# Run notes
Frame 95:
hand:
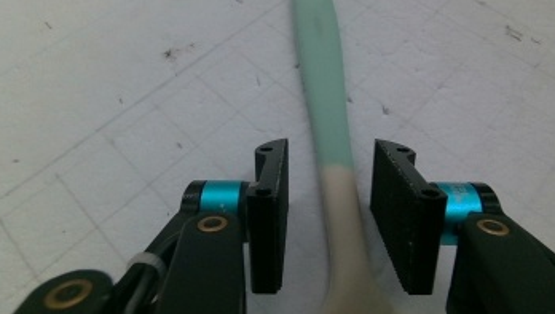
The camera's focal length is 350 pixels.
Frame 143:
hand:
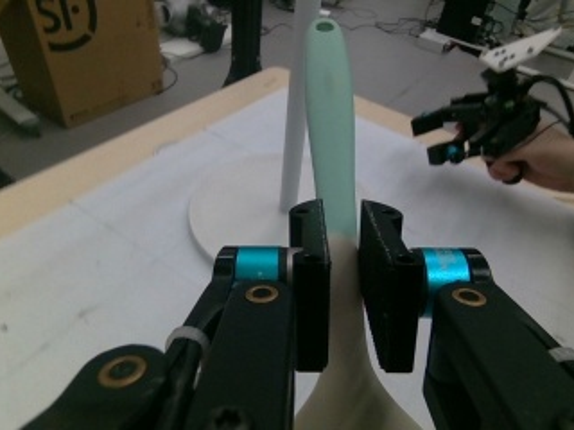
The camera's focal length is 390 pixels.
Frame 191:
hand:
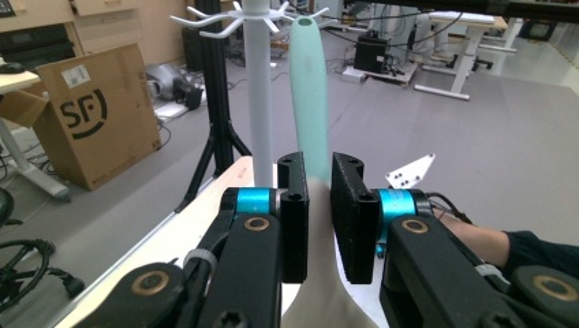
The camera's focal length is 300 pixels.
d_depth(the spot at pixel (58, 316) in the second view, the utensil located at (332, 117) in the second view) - 19.9 cm
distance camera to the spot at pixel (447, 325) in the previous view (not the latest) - 6.6 cm
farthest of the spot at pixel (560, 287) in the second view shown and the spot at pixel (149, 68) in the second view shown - the spot at pixel (149, 68) in the second view shown
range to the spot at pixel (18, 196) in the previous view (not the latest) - 43.8 cm
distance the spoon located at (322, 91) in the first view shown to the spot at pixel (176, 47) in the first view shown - 6.5 cm
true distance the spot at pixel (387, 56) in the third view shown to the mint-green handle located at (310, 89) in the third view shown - 328.8 cm
